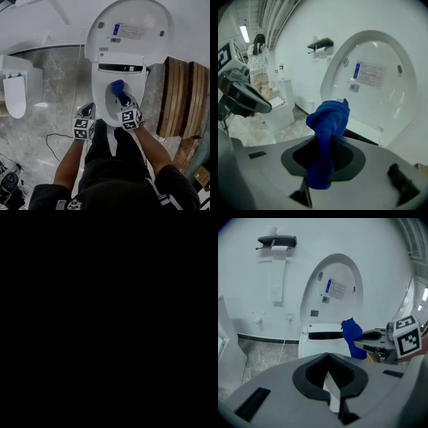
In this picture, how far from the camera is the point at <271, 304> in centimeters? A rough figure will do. 47 cm
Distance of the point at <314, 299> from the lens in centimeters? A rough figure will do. 35 cm
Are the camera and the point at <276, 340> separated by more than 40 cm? yes
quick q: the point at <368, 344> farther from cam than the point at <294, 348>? no
